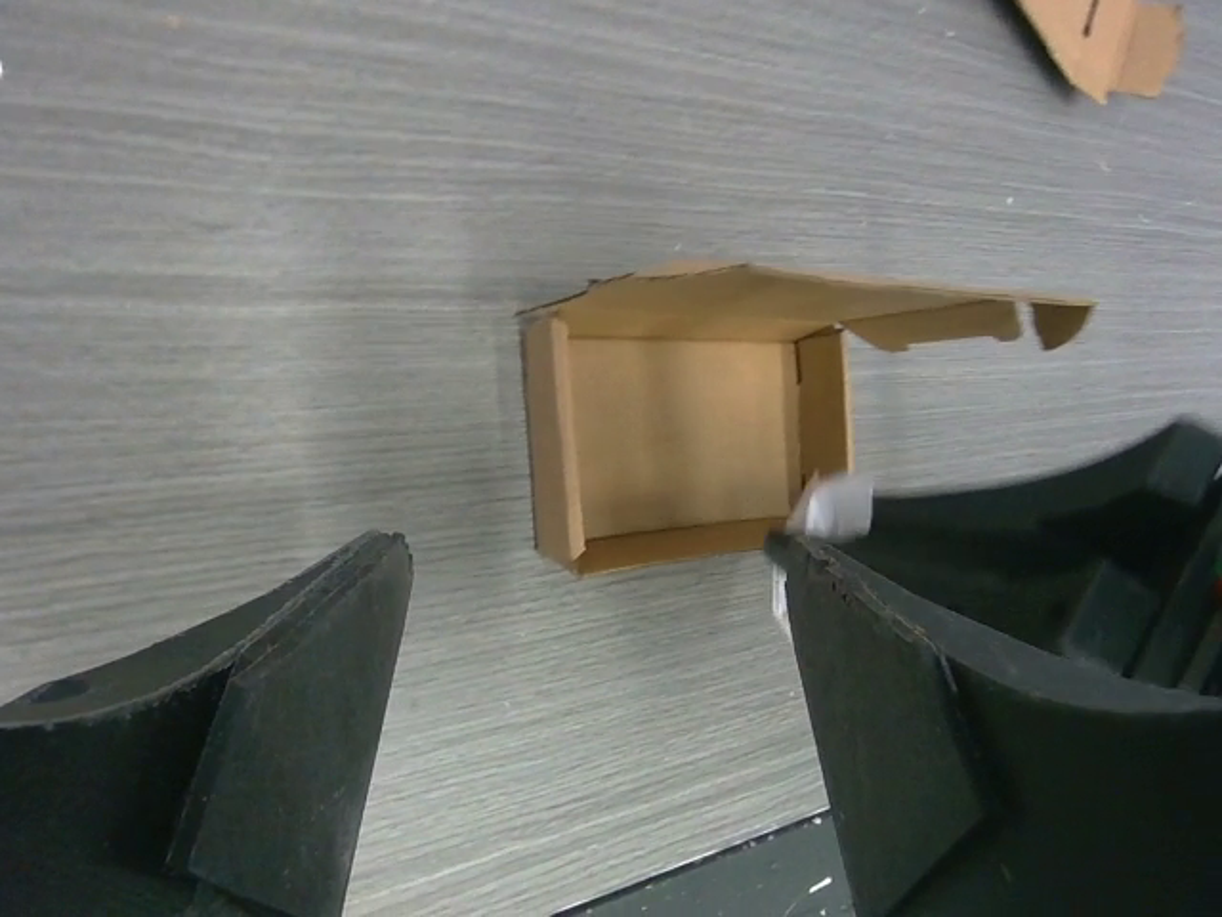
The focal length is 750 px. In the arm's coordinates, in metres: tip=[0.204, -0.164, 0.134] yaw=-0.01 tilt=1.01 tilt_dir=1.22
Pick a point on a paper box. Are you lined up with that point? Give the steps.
Paper box: at (690, 402)
Going straight down, the gripper lands at: (431, 530)
Error right in the picture ≈ 0.105 m
Error up in the picture ≈ 0.050 m
Picture right, in the arm's axes = (cos(yaw), sin(yaw)) = (cos(-0.01), sin(-0.01)) = (1.000, -0.010)
Picture up, in the arm's axes = (-sin(yaw), cos(yaw)) = (0.010, 1.000)
Move = error right * picture right + error up * picture up = 0.105 * (1.000, -0.010) + 0.050 * (0.010, 1.000) = (0.105, 0.049) m
New position = tip + move = (0.204, -0.164) + (0.105, 0.049) = (0.309, -0.115) m
Distance to move = sqrt(0.105^2 + 0.049^2) = 0.116 m
Lined up (within 0.02 m)? 0.116 >= 0.02, so no
